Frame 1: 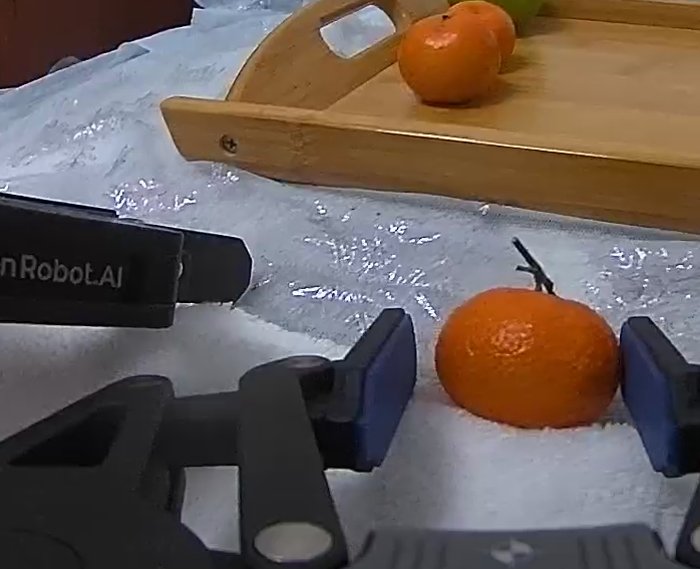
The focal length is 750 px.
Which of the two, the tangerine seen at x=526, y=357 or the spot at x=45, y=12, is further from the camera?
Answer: spot at x=45, y=12
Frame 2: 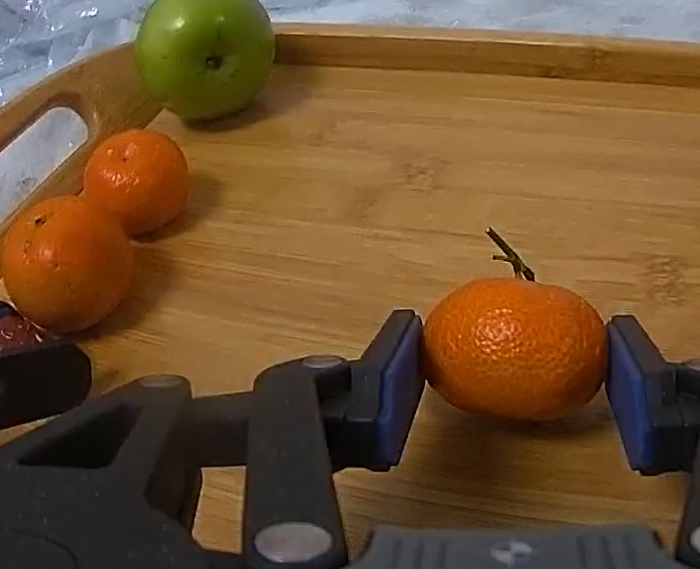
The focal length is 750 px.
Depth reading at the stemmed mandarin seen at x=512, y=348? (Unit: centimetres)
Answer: 13.0
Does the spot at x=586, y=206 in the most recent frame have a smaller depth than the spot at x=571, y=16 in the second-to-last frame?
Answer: yes
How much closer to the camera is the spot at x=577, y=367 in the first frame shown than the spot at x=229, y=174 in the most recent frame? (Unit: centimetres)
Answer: 14.5
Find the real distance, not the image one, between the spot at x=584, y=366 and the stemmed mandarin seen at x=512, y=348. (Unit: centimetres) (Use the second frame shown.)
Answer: 1.4
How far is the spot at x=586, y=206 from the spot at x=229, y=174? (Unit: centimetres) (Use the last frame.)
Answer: 13.0
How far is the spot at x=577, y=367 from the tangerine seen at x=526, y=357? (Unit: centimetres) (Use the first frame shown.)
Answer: 0.9
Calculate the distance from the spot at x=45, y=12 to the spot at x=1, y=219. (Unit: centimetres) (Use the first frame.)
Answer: 43.8
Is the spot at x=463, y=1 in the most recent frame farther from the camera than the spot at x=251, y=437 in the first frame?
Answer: yes
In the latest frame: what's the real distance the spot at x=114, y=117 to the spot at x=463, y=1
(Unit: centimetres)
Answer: 22.0
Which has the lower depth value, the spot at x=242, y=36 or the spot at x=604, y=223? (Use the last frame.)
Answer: spot at x=604, y=223
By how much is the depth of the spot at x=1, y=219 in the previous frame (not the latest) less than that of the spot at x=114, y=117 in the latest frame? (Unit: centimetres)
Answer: 19.0
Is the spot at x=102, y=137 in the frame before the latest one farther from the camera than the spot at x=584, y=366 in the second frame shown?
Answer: yes
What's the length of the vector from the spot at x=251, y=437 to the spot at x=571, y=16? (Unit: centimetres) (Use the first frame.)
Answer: 40.5
